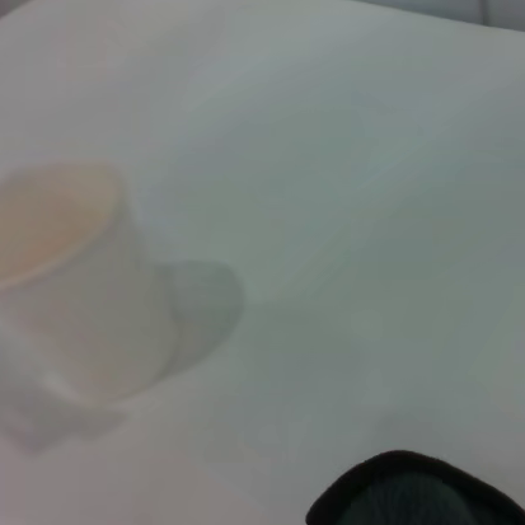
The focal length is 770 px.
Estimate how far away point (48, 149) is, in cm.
50.0
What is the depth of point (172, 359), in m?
0.343
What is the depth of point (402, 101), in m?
0.443
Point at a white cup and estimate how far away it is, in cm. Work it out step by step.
Position in the image: (106, 317)
Opposite edges: (22, 341), (129, 215)
Apparent size = sqrt((129 - 22)**2 + (341 - 215)**2) = 165 px
Actual size ~ 6.3 cm
Distance from the camera = focal length * actual size / apparent size = 770 * 6.3 / 165 = 29.4 cm
